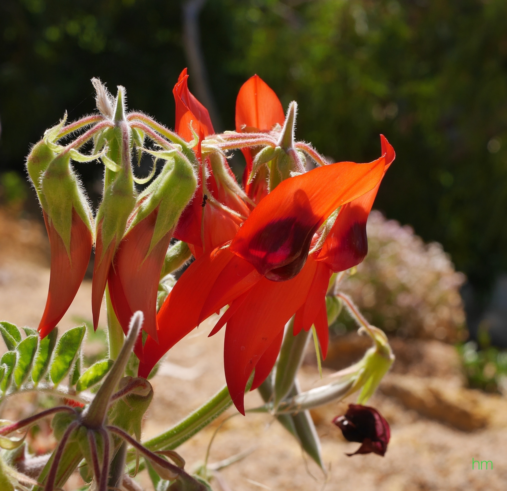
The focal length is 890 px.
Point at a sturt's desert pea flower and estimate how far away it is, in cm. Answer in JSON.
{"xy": [265, 274], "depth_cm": 21.0}
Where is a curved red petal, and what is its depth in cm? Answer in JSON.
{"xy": [300, 216], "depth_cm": 20.6}
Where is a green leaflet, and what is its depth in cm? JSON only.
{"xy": [66, 353], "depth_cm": 23.7}
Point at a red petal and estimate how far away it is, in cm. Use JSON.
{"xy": [260, 326], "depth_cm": 21.4}
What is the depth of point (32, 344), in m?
0.23
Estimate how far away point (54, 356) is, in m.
0.23
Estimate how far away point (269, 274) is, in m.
0.21
